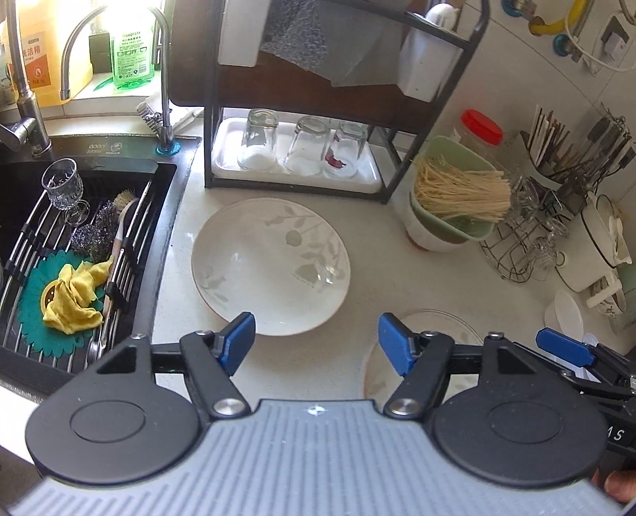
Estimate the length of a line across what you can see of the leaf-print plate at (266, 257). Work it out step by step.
Physical span ≈ 18.2 cm
Opposite edges: (197, 235), (345, 296)
Span in the image = √((345 − 197)² + (296 − 235)²) = 160 px
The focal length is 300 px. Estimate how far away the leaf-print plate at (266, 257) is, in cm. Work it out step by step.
Depth = focal length × physical span / span in the image = 300 × 18.2 / 160 = 34.1 cm
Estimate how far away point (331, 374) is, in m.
0.307
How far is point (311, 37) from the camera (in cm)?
26.0
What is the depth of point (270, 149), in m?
0.448
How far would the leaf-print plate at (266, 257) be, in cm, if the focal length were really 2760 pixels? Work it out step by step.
Depth = focal length × physical span / span in the image = 2760 × 18.2 / 160 = 313.9 cm
